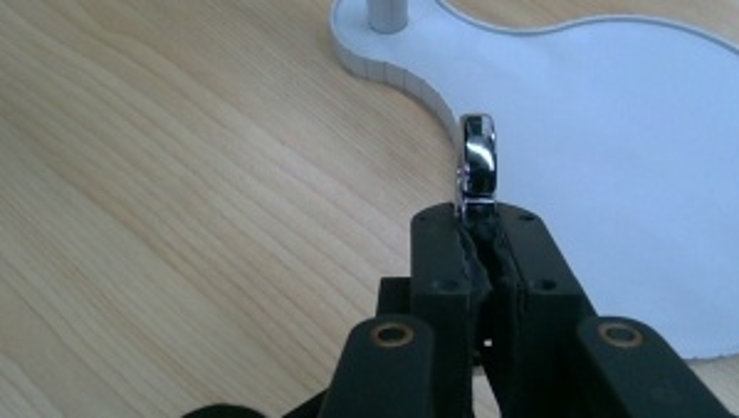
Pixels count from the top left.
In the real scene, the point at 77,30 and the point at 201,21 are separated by 0.064 meters, point to point.
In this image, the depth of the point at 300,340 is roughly 0.222 meters.
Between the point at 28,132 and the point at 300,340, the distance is 0.171 meters.
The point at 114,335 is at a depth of 0.230 meters.
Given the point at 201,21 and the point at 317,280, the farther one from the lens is the point at 201,21.
